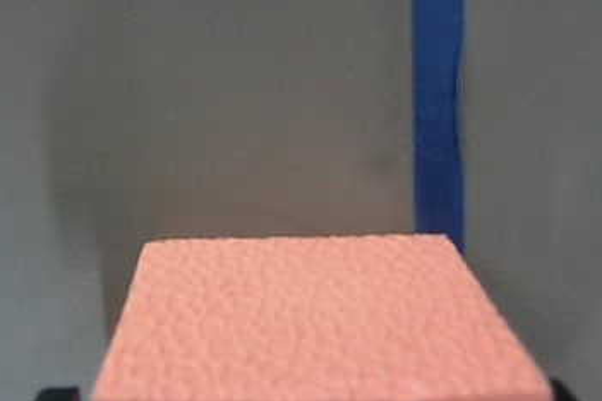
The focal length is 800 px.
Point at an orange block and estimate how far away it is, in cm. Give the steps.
Location: (323, 386)
Opposite edges: (96, 383), (547, 383)
Size in pixels = 547 - 96 = 451 px
True size ≈ 5.9 cm
Depth = focal length * true size / size in pixels = 800 * 5.9 / 451 = 10.5 cm
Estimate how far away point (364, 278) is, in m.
0.137
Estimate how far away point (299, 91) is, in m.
0.155
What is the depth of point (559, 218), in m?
0.160
